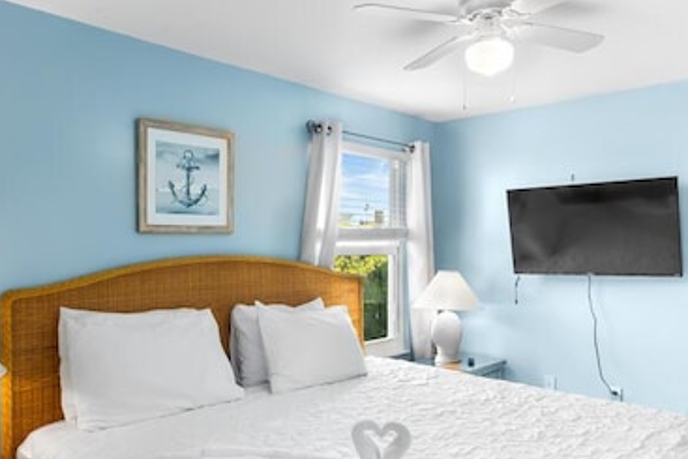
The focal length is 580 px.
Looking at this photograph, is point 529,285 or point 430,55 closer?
point 430,55

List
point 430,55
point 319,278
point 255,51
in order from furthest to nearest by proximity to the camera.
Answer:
point 319,278 → point 255,51 → point 430,55

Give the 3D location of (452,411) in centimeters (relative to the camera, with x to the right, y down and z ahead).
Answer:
(46, 77, 240)

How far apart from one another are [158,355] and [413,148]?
2.69 metres

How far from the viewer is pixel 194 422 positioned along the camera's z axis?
7.19 ft

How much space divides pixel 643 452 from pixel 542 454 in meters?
0.35

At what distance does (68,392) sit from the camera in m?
2.25

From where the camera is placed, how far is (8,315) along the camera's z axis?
2.25m

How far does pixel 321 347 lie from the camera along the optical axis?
9.59 feet

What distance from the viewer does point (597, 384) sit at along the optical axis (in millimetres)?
3886

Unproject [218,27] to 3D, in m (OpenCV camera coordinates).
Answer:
(-0.58, -0.92, 2.72)

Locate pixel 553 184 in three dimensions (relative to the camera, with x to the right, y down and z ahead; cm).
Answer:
(146, -30, 414)

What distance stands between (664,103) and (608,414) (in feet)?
7.30

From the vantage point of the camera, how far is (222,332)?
9.84 ft

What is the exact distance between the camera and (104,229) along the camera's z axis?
2660 millimetres

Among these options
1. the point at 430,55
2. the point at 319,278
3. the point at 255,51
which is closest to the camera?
the point at 430,55

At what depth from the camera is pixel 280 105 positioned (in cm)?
351

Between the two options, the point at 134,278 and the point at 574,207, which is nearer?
the point at 134,278

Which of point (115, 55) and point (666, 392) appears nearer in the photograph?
point (115, 55)

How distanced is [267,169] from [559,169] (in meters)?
2.06

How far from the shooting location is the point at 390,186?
4433 mm

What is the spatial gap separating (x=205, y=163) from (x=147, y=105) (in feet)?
1.35

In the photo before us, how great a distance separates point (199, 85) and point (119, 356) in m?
1.52
